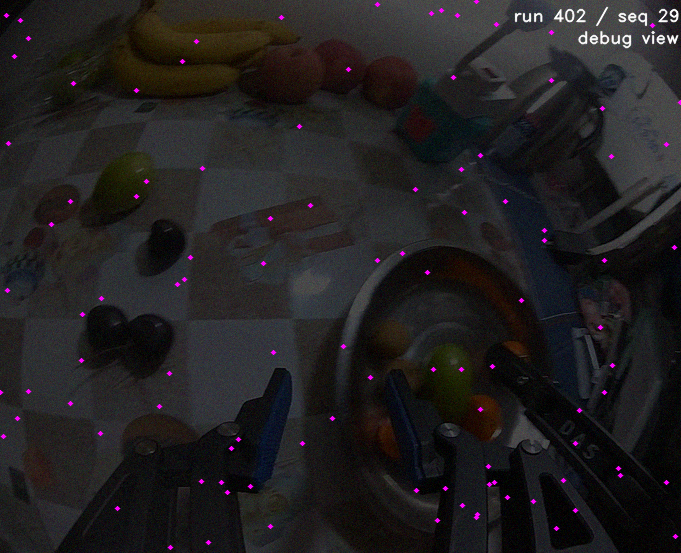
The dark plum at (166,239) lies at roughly 0.145 m from the camera.
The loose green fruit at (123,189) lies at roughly 0.140 m from the camera.
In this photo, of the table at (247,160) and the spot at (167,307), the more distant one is the table at (247,160).
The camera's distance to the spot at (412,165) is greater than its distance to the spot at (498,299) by 0.055 m.
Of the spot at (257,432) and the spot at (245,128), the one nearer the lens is the spot at (257,432).
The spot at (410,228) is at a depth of 0.250 m.
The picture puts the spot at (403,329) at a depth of 0.183 m.
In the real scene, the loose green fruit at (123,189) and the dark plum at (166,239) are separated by 0.053 m, point to point.
